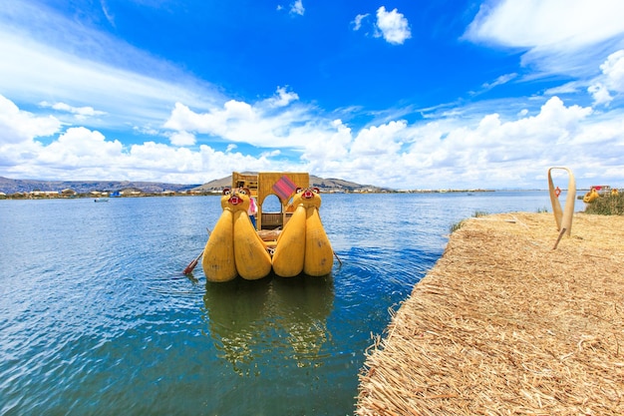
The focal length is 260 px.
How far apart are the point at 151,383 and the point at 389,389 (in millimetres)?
5650

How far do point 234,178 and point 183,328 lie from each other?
35.2 feet

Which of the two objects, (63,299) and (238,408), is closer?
(238,408)

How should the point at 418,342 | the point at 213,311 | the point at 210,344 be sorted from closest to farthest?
the point at 418,342 → the point at 210,344 → the point at 213,311

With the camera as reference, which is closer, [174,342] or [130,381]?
[130,381]

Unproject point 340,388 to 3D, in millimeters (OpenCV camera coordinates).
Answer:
(648, 4115, 6031)

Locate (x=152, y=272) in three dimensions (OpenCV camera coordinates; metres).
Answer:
(-9.00, 3.64, 14.88)

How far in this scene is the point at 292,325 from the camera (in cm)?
878

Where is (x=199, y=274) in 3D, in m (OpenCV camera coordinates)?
(-6.15, 3.66, 14.51)

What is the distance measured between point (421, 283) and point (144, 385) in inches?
315

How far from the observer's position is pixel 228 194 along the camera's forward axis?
11547 millimetres

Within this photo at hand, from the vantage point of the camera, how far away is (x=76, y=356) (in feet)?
24.6

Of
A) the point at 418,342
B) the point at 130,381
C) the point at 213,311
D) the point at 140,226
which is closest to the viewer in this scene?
the point at 418,342

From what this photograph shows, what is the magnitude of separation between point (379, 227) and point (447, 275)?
77.2 feet

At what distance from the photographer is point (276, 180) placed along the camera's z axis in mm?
16875

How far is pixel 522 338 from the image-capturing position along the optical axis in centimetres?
505

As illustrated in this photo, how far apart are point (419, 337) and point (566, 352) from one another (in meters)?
2.37

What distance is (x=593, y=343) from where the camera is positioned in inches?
187

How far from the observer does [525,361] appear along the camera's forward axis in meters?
4.37

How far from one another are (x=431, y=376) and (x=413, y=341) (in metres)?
0.99

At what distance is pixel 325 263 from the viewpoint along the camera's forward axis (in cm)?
1160

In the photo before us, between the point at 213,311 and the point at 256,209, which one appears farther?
the point at 256,209

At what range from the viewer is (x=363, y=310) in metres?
9.75
